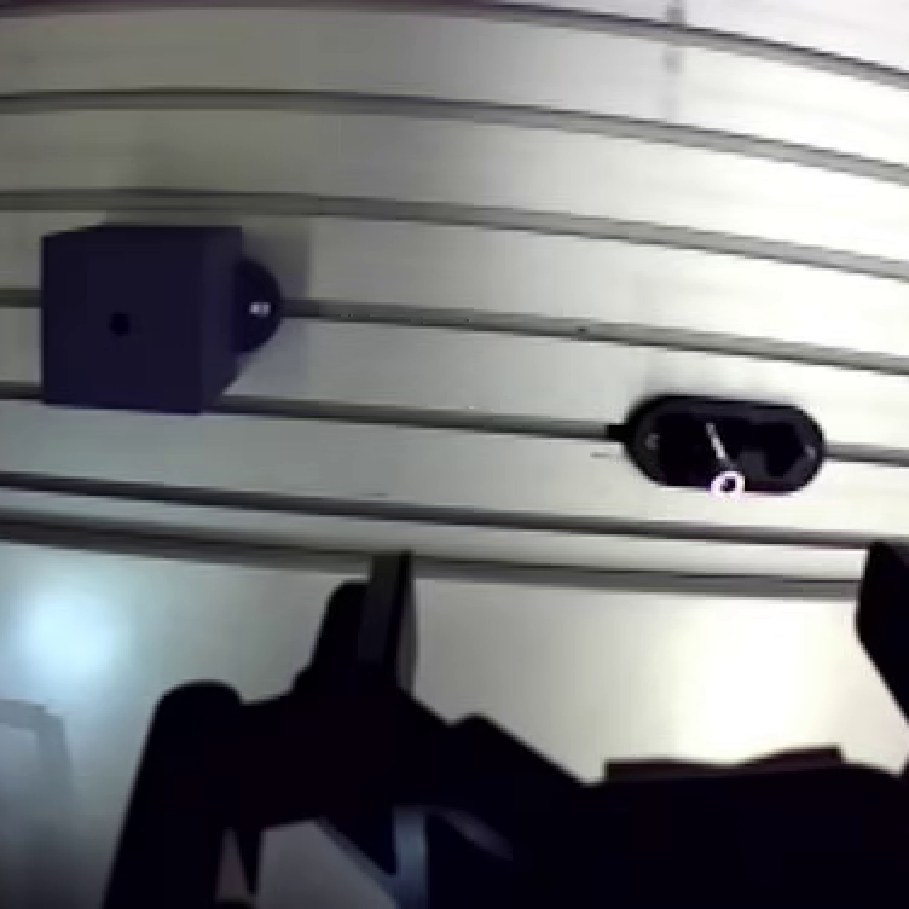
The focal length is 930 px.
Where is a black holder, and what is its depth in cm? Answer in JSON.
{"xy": [794, 453], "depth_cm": 43.5}
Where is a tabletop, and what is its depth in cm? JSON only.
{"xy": [499, 148], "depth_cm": 41.5}
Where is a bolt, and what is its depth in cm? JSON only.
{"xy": [716, 455], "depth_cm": 43.3}
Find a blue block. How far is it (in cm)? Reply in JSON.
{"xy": [136, 317], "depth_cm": 36.5}
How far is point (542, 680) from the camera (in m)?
0.493
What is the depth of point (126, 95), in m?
0.404
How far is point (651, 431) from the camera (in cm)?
44.9
